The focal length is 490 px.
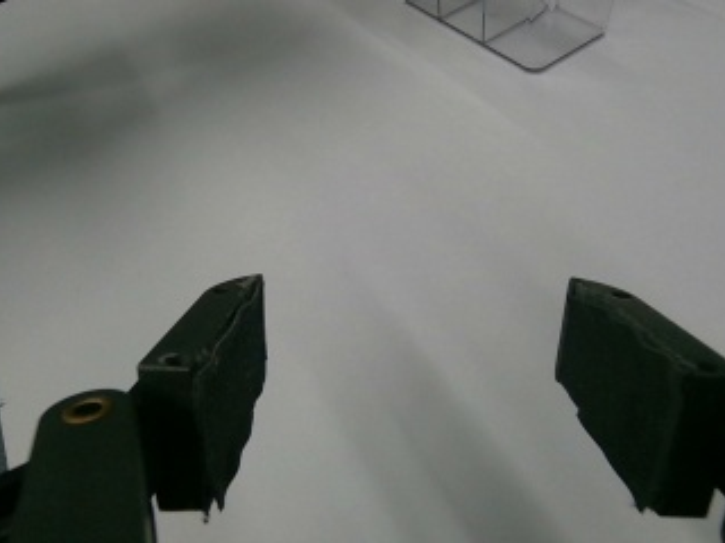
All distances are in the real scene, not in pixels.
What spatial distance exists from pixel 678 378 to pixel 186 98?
0.319 metres

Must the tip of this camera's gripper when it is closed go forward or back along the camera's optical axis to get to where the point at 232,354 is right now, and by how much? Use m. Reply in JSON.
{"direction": "back", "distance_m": 0.031}

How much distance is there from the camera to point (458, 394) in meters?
0.179

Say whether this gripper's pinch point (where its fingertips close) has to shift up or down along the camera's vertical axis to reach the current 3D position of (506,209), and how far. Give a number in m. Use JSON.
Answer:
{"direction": "up", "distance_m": 0.035}

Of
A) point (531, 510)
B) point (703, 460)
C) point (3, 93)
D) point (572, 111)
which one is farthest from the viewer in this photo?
point (3, 93)

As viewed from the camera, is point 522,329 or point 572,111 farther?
point 572,111

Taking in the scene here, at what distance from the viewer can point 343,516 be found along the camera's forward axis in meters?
0.162

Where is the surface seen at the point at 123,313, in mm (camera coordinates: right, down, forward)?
(-110, 19, 226)

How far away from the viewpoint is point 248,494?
0.561 ft

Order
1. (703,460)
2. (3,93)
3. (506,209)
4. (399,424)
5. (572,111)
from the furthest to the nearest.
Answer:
(3,93) > (572,111) > (506,209) > (399,424) > (703,460)

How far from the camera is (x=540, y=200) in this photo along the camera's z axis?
0.222 metres

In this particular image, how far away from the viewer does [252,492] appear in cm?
17.1

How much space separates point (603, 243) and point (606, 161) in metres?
0.048

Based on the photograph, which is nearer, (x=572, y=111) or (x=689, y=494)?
(x=689, y=494)

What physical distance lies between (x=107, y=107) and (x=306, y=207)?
0.180m

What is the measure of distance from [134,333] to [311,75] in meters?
0.186

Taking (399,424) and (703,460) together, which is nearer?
(703,460)

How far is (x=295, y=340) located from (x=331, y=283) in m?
0.030

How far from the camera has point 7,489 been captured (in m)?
0.060

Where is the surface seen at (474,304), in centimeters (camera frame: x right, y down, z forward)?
(4.5, 1.3, 19.8)

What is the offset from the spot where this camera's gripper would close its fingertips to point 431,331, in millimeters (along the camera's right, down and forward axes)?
(18, 17, 82)

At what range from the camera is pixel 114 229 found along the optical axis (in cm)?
25.8

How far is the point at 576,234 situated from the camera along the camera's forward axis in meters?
0.208

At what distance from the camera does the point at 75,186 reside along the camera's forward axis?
28.4cm

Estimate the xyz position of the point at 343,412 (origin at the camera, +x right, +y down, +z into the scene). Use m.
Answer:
(-0.007, 0.052, 0.182)

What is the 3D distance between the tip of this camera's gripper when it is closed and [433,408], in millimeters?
79

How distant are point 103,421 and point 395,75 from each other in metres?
0.269
